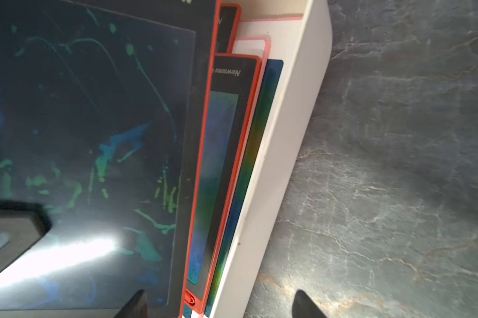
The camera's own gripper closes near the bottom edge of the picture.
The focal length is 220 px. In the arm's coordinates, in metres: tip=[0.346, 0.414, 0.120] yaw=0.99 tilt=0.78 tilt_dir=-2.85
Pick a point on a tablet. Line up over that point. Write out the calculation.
Tablet: pixel (56, 98)
Where the gripper would land: (296, 247)
Error right in the image ≈ -0.070 m
Error up in the image ≈ 0.087 m
Image right, in the arm's axes = (cos(yaw), sin(yaw)) = (cos(0.99), sin(0.99)) = (0.549, 0.836)
Image up, in the arm's axes = (-sin(yaw), cos(yaw)) = (-0.836, 0.549)
Move = error right × image right + error up × image up = -0.070 × (0.549, 0.836) + 0.087 × (-0.836, 0.549) = (-0.111, -0.011) m
New position = tip + move = (0.346, 0.414) + (-0.111, -0.011) = (0.235, 0.403) m
Length of the move = √((-0.111)² + (-0.011)²) = 0.112 m
Lined up before moving (within 0.02 m)? 0.112 ≥ 0.02, so no
